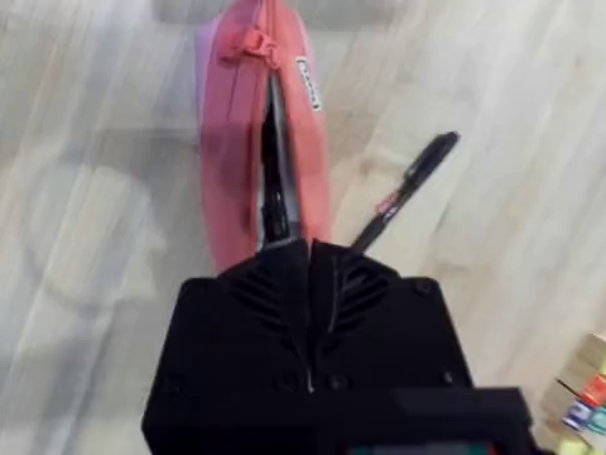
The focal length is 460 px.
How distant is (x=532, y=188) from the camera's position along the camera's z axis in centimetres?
41.3

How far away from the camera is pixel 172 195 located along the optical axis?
34.7 cm

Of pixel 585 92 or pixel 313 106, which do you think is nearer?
pixel 313 106

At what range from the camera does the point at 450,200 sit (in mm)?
397

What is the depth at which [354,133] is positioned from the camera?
36.5cm

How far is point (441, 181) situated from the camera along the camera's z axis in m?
0.391

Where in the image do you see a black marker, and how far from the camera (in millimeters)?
[409,190], 381 millimeters

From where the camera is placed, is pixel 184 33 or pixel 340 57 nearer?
pixel 184 33

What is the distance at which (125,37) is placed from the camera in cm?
31.4

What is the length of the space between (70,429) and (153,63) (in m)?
0.294

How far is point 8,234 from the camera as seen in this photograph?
1.081ft

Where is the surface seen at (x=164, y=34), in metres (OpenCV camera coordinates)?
(-0.096, -0.134, 0.319)

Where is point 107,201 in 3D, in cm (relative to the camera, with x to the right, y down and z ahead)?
(-14.2, -1.9, 33.8)

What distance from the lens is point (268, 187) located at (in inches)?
10.43

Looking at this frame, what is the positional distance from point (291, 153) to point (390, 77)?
0.476ft

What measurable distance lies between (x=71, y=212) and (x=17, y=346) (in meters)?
0.112

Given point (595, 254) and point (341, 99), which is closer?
point (341, 99)

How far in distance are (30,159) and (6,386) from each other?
0.578 ft
